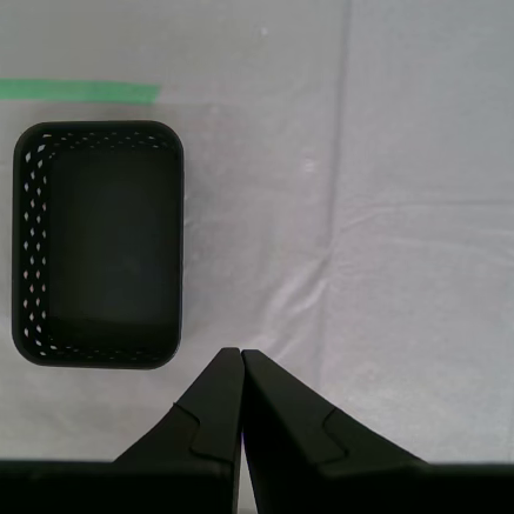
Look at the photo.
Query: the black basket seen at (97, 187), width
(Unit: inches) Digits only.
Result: 5.6
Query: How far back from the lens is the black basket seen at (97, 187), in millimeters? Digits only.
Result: 418
